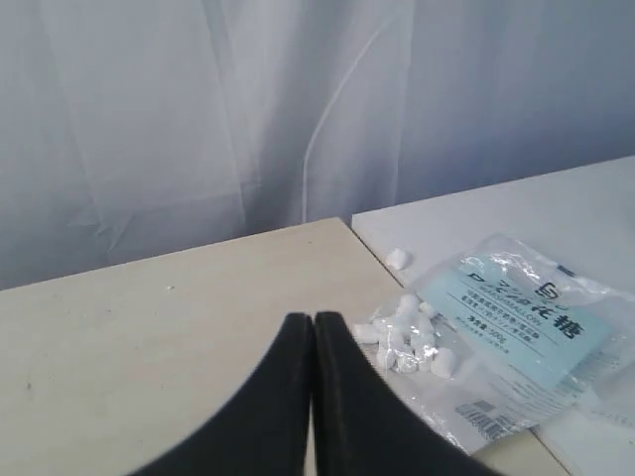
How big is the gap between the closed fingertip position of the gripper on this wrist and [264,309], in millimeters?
515

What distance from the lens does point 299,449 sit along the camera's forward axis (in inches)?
2.56

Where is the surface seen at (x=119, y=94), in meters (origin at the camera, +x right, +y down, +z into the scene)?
(-0.273, -0.170, 0.684)

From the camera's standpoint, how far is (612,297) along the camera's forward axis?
620 millimetres

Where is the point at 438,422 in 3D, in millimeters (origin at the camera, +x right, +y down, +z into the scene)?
(117, 197, 471)

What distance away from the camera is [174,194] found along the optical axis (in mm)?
795

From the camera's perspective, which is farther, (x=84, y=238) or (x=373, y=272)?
(x=84, y=238)

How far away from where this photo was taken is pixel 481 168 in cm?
100.2

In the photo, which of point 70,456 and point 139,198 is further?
point 139,198

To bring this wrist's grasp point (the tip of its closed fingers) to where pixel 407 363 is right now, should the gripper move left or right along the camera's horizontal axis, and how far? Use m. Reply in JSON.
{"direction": "right", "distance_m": 0.101}

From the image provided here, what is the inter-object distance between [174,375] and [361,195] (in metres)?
0.517

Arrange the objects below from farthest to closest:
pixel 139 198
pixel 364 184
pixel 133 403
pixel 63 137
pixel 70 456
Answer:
pixel 364 184, pixel 139 198, pixel 63 137, pixel 133 403, pixel 70 456

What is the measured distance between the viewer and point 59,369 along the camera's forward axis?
537mm

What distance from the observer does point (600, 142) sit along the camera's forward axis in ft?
3.560

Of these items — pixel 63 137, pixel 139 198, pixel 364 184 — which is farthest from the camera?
pixel 364 184

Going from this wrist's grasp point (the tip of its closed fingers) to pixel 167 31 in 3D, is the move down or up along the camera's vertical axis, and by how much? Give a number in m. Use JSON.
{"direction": "up", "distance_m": 0.282}

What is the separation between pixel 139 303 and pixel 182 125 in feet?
0.896

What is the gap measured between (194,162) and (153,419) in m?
0.410

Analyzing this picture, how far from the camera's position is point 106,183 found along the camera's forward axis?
74.4 cm

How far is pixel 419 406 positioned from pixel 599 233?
0.475 meters

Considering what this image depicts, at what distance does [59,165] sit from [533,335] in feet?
2.152

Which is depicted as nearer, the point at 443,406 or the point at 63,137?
the point at 443,406

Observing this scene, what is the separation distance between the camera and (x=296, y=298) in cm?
64.3

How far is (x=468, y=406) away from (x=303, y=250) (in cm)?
33.2

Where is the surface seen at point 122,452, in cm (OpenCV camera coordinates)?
(-17.9, 21.8, 45.6)

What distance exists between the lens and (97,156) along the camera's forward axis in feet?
2.357

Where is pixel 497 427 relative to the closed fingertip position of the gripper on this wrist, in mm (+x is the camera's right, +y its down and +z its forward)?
(171, 167, 344)
